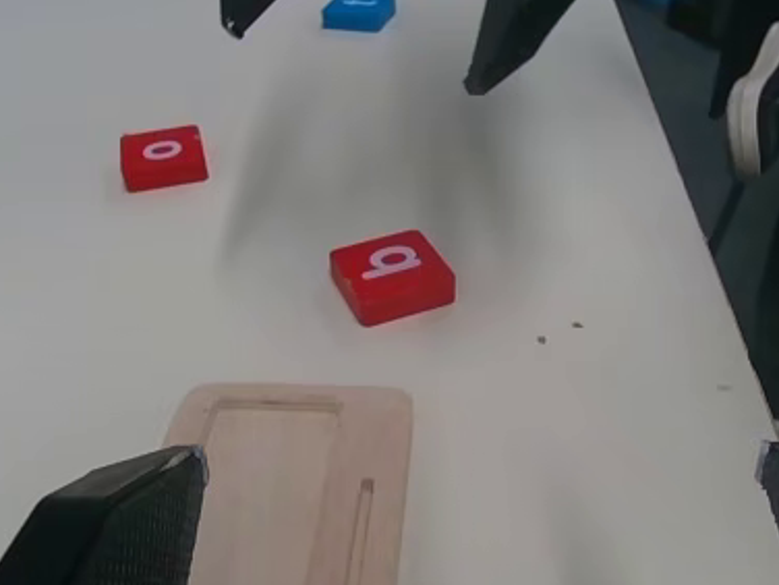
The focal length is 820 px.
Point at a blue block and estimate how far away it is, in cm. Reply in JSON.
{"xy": [361, 9], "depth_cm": 41.1}
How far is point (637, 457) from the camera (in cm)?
19.9
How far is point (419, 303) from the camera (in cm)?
24.1
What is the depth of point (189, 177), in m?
0.300
